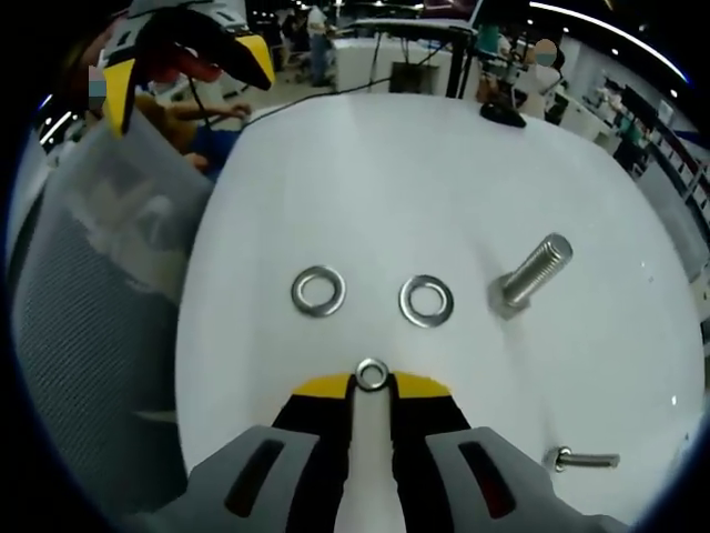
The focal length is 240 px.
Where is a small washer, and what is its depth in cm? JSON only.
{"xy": [316, 272], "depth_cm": 15.6}
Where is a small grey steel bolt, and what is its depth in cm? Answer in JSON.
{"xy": [511, 291], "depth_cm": 12.5}
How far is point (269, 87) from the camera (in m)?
0.095
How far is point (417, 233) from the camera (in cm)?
17.4
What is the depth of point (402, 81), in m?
1.565
